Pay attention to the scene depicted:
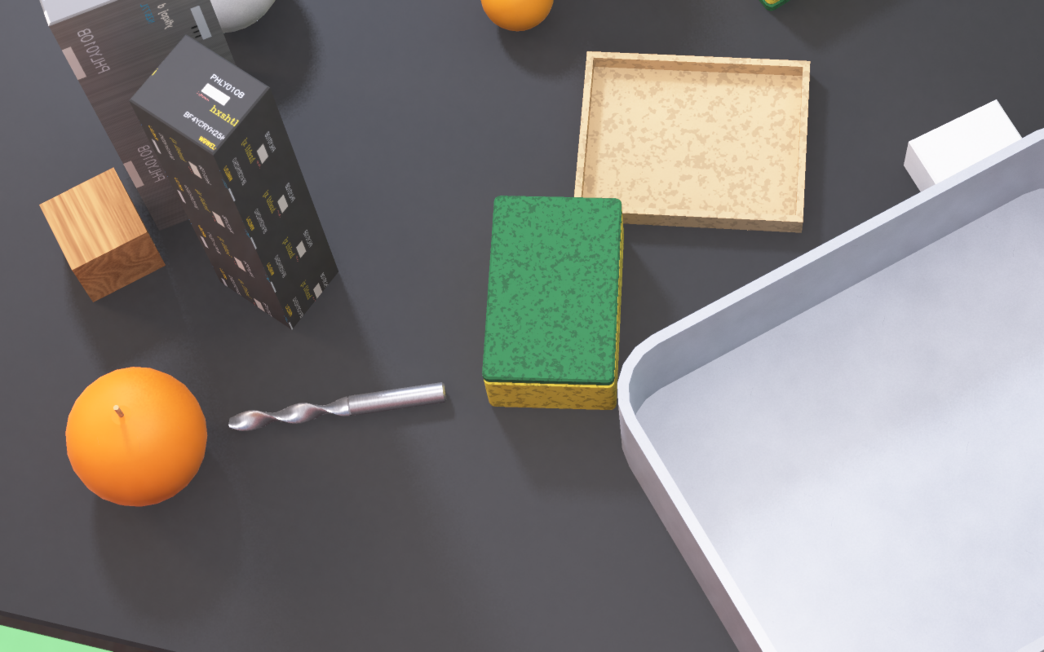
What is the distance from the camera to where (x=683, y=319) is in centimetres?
100.6

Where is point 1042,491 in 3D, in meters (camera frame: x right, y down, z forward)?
(0.246, 0.078, 1.025)

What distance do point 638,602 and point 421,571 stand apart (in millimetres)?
104

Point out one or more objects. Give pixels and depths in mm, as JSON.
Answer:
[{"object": "box", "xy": [236, 179], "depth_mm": 939}, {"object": "tray", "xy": [696, 139], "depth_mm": 1108}]

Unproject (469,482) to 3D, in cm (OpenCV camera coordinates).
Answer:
(-2.5, 7.6, 105.0)

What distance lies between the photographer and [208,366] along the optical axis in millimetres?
1083

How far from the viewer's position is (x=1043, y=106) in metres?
1.105

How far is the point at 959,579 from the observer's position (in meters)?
1.012

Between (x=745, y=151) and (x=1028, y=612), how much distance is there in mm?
271

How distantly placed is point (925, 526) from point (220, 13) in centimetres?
43.8

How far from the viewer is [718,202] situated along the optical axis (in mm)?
1094

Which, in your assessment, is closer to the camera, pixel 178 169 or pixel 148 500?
pixel 178 169

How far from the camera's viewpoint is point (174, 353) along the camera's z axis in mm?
1087

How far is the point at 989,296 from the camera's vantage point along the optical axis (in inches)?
41.91

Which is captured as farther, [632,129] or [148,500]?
[632,129]

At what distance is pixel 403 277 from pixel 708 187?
0.161 metres

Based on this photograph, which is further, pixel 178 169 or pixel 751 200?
pixel 751 200

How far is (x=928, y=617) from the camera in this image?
1.007 meters
